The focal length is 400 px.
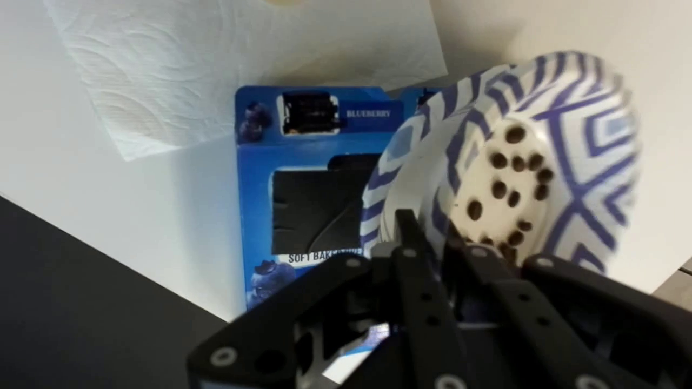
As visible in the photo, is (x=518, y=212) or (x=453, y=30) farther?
(x=453, y=30)

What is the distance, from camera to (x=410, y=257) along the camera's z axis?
124 millimetres

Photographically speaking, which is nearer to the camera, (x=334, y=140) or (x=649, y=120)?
(x=334, y=140)

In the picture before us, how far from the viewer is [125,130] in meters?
0.20

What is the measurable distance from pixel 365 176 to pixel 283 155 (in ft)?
0.14

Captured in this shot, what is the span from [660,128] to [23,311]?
1.508ft

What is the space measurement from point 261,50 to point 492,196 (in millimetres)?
140

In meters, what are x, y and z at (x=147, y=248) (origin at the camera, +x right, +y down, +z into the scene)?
(-0.116, 0.030, 0.229)

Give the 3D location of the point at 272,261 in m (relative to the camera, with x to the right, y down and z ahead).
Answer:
(-0.040, 0.034, 0.209)

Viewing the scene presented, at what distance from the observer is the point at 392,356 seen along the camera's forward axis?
8.6 centimetres

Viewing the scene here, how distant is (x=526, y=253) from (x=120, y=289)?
0.23 meters

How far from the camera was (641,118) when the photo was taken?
31.0cm

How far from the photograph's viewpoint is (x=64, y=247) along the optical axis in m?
0.21

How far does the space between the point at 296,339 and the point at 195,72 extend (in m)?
0.16

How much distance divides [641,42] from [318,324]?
0.31m

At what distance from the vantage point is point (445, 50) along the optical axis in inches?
9.39

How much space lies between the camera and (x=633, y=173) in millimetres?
181

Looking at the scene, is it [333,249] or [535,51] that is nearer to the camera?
[333,249]

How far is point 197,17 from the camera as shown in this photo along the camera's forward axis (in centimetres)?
19.0

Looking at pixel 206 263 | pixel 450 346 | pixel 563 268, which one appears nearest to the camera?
pixel 450 346

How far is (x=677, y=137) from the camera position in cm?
33.1

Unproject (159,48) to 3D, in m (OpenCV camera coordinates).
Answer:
(-0.091, -0.071, 0.191)

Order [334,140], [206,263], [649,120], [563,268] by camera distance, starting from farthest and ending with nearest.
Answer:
[649,120] > [206,263] > [334,140] > [563,268]
